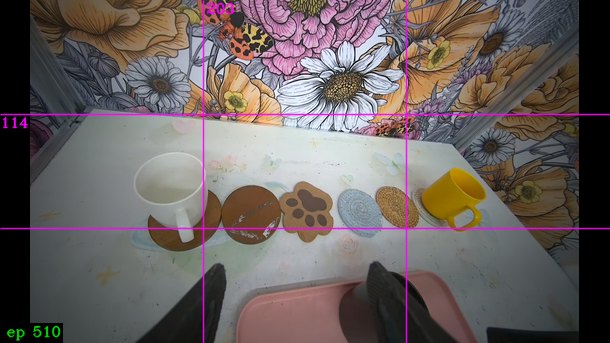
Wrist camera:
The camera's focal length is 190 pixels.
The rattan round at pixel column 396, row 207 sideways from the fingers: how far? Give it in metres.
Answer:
Right 0.247 m.
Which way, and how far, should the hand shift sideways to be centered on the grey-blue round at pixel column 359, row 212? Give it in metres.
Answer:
Right 0.142 m.
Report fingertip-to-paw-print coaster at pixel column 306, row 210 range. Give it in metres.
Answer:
Approximately 0.306 m.
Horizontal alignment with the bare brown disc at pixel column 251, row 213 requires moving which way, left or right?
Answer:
Left.
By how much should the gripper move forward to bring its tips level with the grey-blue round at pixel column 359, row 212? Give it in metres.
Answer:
Approximately 0.276 m.
